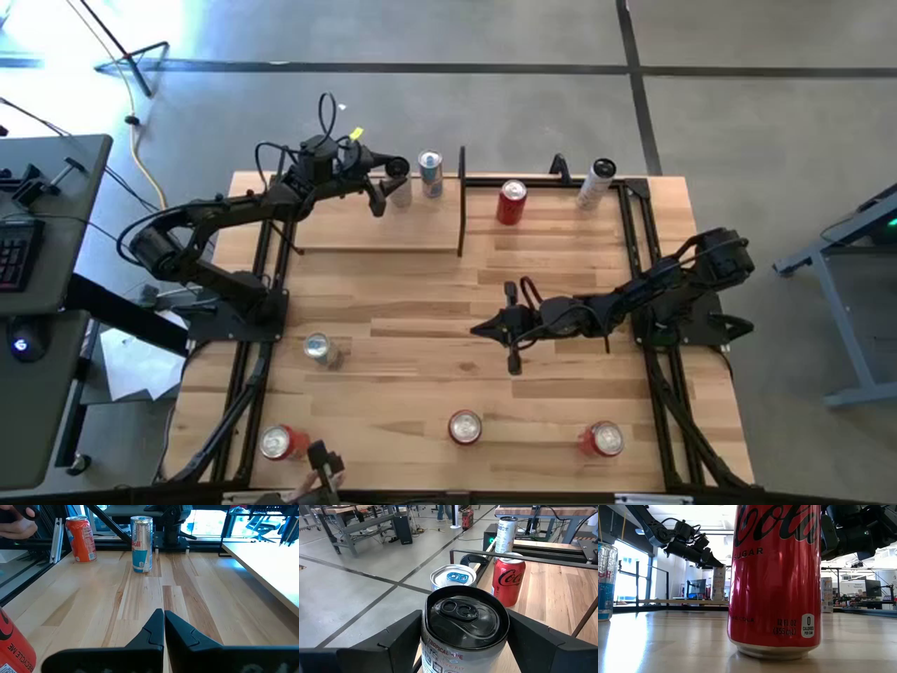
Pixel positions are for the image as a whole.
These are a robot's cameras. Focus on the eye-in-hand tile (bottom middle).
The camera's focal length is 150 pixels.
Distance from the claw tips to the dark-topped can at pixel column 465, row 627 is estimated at 1.8 cm.
